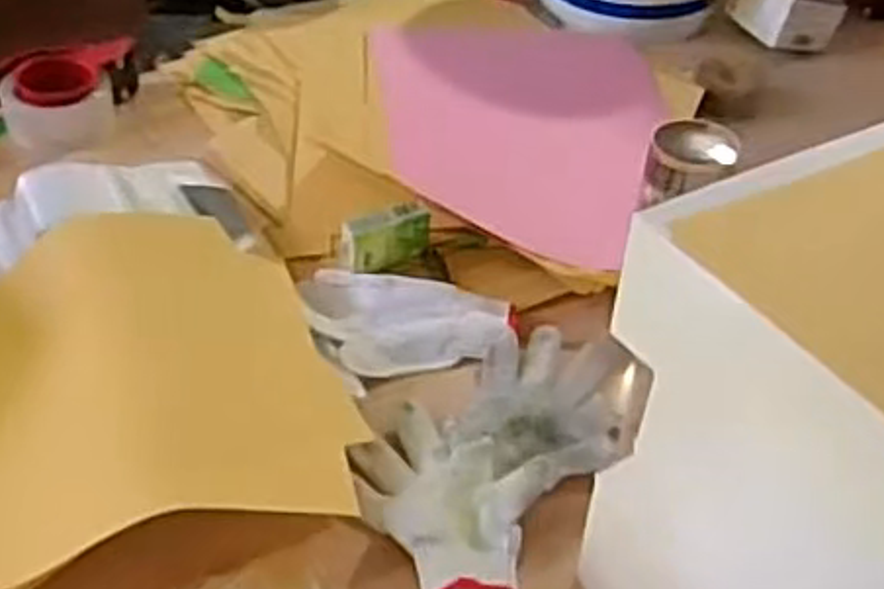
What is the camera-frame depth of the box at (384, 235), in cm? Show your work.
Edges: (339, 243), (432, 243)
Actual span across the line of sight ≈ 7.9 cm
Span in pixels = 432 - 339 = 93 px
Focal length ≈ 1160 px
Distance = focal length × actual span / span in pixels = 1160 × 7.9 / 93 = 98.5 cm
